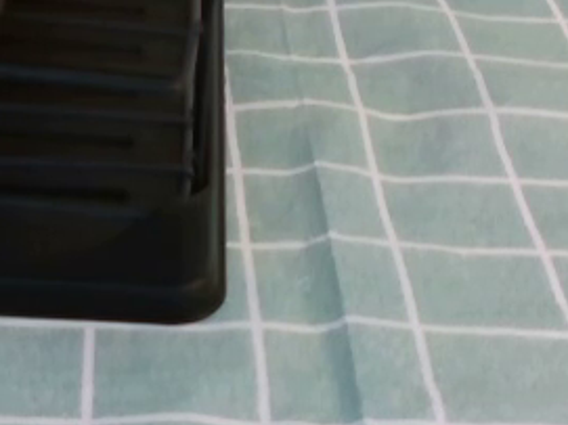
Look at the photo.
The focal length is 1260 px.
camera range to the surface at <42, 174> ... 0.405 metres
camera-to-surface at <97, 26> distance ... 0.473 metres
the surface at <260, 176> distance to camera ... 0.441 metres
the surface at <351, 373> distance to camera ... 0.367 metres
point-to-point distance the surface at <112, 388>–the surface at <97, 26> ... 0.174 metres
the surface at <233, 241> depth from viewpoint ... 0.409 metres
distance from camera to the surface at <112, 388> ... 0.348 metres
